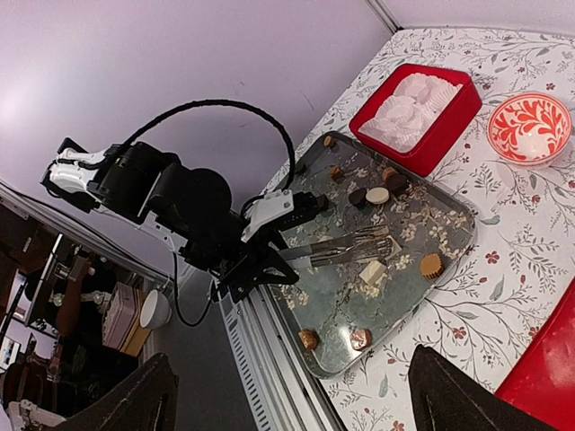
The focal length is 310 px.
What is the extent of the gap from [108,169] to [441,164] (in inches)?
17.98

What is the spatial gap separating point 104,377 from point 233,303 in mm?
3123

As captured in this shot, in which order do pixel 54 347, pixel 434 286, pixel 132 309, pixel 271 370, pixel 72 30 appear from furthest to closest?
pixel 54 347
pixel 132 309
pixel 72 30
pixel 271 370
pixel 434 286

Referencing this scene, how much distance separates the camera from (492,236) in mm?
316

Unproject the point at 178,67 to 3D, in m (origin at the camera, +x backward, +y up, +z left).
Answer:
(-0.641, 0.350, 0.264)

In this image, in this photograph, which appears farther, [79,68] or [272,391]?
[79,68]

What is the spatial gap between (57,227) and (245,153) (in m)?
0.565

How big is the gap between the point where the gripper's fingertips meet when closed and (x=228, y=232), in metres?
0.270

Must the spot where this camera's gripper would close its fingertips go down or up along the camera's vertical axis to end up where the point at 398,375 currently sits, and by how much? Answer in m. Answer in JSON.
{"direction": "down", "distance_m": 0.141}

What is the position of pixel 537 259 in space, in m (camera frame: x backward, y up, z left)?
(-0.260, -0.050, -0.275)

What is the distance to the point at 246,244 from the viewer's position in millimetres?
353

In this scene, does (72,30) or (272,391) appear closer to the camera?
(272,391)

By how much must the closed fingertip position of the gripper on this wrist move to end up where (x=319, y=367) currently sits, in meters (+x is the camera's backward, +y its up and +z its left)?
(-0.300, -0.162, -0.041)

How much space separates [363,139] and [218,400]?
1.828 feet

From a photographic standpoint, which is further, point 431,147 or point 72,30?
point 72,30

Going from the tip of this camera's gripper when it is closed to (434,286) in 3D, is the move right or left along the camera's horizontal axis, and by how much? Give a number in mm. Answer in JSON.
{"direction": "right", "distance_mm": 171}

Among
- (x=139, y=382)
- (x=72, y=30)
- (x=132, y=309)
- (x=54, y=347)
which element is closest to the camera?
(x=139, y=382)

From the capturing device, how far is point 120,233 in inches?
30.38

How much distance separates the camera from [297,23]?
26.95 inches

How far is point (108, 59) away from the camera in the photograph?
569 millimetres

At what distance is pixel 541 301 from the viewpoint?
0.780 ft

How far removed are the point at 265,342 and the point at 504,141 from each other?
49.0 centimetres

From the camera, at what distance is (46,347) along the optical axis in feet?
8.889

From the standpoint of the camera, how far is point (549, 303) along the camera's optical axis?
0.753ft

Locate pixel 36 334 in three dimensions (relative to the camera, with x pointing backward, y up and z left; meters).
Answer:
(-2.790, -1.534, 3.240)

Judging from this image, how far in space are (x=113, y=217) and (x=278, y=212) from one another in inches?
23.97

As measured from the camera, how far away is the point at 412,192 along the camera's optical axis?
434 millimetres
